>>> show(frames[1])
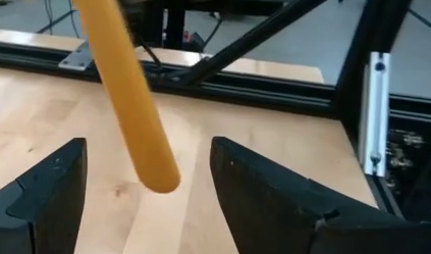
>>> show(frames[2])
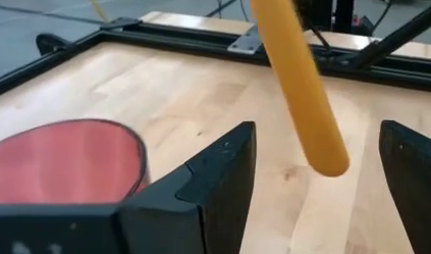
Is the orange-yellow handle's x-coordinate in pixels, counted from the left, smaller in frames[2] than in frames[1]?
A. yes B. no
B
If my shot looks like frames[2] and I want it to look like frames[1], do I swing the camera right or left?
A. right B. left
A
